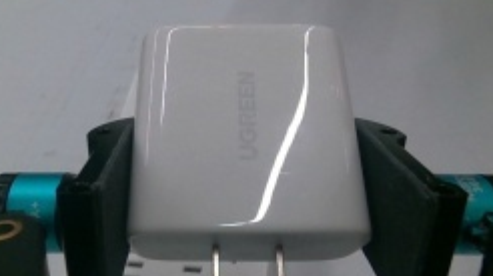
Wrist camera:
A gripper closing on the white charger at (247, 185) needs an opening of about 4.8 centimetres.
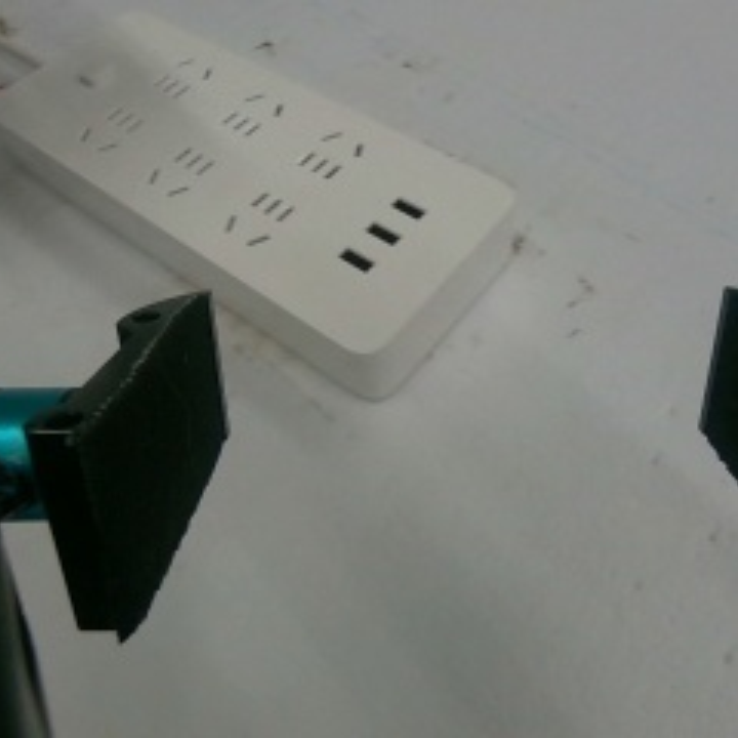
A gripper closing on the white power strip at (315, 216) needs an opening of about 8.9 centimetres.
